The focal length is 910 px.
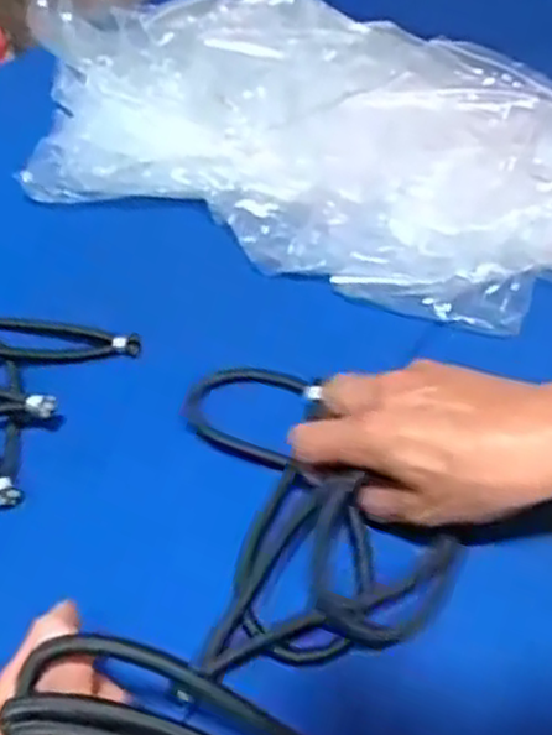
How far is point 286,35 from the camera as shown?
0.848 m

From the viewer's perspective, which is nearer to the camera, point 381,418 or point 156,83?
point 381,418

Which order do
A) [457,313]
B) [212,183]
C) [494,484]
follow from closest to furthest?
[494,484]
[457,313]
[212,183]

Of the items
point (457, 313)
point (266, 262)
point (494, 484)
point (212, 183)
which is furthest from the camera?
point (212, 183)

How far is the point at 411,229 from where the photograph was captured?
26.55 inches

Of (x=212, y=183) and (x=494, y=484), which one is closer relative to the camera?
(x=494, y=484)

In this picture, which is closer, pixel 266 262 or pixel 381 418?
pixel 381 418

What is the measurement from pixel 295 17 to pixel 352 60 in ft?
0.275

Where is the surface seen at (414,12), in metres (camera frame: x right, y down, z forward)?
(0.182, -0.469, 1.209)

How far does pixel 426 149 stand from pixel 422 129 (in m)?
0.023

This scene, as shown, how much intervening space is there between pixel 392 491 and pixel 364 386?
0.055 meters

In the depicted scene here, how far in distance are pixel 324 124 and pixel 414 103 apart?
0.077 m

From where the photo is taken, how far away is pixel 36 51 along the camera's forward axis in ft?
2.698

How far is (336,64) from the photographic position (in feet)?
2.656

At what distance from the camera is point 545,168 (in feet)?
2.308

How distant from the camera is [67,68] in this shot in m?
0.801

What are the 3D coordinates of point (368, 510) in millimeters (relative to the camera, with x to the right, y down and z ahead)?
(48, 74, 479)

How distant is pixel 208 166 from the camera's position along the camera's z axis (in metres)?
0.749

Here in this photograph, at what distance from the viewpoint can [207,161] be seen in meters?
0.747

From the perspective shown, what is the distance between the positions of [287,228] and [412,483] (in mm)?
314

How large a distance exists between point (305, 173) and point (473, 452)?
0.360m

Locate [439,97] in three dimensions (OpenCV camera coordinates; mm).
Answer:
(137, -227, 769)

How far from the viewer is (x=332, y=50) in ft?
2.698
